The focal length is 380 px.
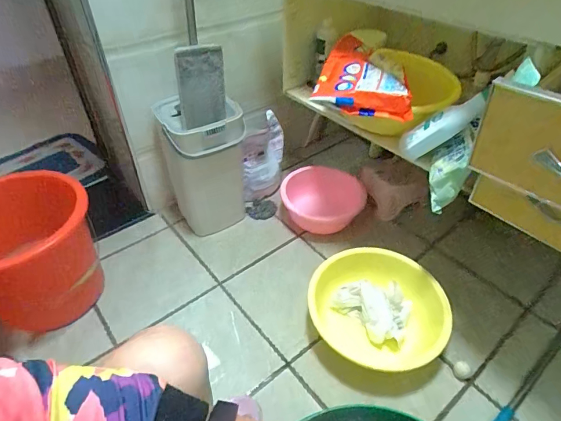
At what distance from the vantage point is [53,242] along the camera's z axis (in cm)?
79.9

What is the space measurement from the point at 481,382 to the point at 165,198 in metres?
1.078

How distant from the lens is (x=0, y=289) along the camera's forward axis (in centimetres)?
76.6

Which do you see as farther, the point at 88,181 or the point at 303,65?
the point at 88,181

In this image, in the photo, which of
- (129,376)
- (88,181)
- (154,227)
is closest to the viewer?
(129,376)

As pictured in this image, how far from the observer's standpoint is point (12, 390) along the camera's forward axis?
26.9 cm

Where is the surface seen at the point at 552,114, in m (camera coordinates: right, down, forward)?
(0.379, -0.134, 0.524)

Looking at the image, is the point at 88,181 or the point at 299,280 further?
the point at 88,181

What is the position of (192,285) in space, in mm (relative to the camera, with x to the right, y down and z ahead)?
(-248, 210, 1061)

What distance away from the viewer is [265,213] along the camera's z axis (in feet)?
4.136

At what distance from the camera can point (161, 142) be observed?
3.687ft

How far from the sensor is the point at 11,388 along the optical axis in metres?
0.269

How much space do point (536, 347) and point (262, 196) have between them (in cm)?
86.4

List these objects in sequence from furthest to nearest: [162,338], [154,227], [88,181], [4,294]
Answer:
[88,181] > [154,227] > [4,294] > [162,338]

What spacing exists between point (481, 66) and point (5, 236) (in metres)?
1.282

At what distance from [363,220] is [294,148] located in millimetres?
430

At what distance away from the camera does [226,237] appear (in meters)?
1.182

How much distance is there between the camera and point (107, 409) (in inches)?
11.83

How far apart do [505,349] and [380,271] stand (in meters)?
0.340

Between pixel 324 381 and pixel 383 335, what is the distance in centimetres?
17.5

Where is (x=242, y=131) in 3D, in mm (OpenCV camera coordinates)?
(-99, -205, 981)

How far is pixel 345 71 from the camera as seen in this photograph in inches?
34.66

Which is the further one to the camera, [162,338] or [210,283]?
[210,283]
